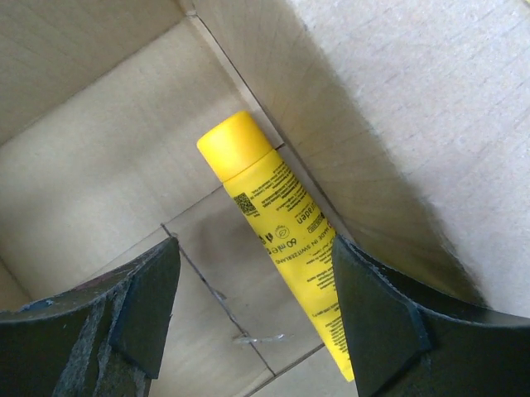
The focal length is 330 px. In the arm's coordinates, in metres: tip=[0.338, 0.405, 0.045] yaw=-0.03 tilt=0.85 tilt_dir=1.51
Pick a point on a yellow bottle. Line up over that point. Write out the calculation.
Yellow bottle: at (293, 229)
Going straight down, the gripper lands at: (255, 238)
Gap right in the picture ≈ 0.016 m
Gap up in the picture ≈ 0.007 m
Picture right, in the arm's axes = (cos(yaw), sin(yaw)) = (cos(-0.03), sin(-0.03)) = (1.000, -0.030)
Picture up, in the arm's axes = (-sin(yaw), cos(yaw)) = (0.030, 1.000)
Move = gap right × picture right + gap up × picture up = 0.016 × (1.000, -0.030) + 0.007 × (0.030, 1.000) = (0.016, 0.007) m
Goal = tip + move = (0.338, 0.405) + (0.016, 0.007) = (0.354, 0.412) m
Distance to move = √(0.016² + 0.007²) = 0.017 m
Already lined up (within 0.02 m)? 0.017 < 0.02, so yes
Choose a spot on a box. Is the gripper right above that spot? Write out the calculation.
Box: at (392, 105)
Going straight down, the gripper lands at: (255, 238)
Gap right in the picture ≈ 0.028 m
Gap up in the picture ≈ 0.044 m
Picture right, in the arm's axes = (cos(yaw), sin(yaw)) = (cos(-0.03), sin(-0.03)) = (1.000, -0.030)
Picture up, in the arm's axes = (-sin(yaw), cos(yaw)) = (0.030, 1.000)
Move = gap right × picture right + gap up × picture up = 0.028 × (1.000, -0.030) + 0.044 × (0.030, 1.000) = (0.029, 0.043) m
Goal = tip + move = (0.338, 0.405) + (0.029, 0.043) = (0.367, 0.448) m
Distance to move = √(0.029² + 0.043²) = 0.052 m
Lined up (within 0.02 m)? 0.052 ≥ 0.02, so no
